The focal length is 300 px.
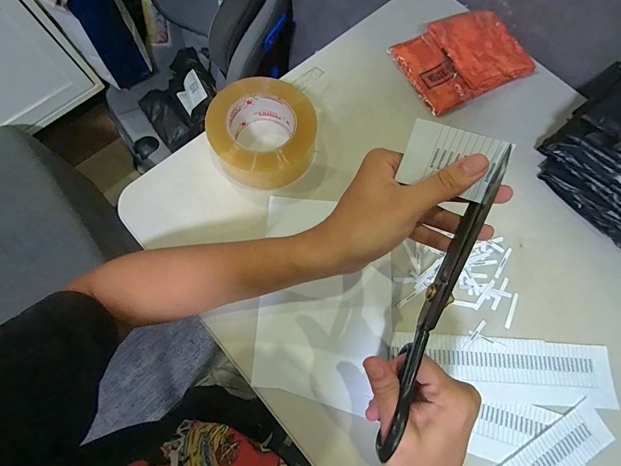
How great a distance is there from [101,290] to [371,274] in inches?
10.96

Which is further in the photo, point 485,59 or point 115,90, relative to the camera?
point 115,90

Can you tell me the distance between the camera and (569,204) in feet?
1.28

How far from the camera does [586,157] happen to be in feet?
1.17

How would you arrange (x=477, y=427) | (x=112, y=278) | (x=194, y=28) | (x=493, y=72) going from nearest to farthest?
(x=112, y=278) → (x=477, y=427) → (x=493, y=72) → (x=194, y=28)

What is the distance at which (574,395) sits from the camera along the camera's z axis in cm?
33.1

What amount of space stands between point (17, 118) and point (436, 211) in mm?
1137

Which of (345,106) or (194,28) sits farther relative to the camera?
(194,28)

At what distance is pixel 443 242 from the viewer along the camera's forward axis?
247mm

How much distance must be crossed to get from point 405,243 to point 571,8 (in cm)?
39.2

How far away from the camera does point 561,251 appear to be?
37.8 cm

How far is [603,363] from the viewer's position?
0.34 metres

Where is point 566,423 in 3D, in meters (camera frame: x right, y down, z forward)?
(0.273, 0.204, 0.322)

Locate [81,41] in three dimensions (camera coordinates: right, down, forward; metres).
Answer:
(-0.620, -0.520, 0.821)

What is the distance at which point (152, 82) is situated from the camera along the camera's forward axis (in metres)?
1.02

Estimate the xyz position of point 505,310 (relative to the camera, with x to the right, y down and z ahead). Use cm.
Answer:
(22.9, 9.1, 35.5)

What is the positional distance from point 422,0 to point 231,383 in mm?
660

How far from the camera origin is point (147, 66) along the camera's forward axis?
0.97 meters

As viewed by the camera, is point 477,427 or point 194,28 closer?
point 477,427

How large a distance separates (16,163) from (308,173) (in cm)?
107.3

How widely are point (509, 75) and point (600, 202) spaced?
0.21m

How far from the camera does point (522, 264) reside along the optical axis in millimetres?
372

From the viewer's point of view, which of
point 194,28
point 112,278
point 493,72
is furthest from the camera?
point 194,28
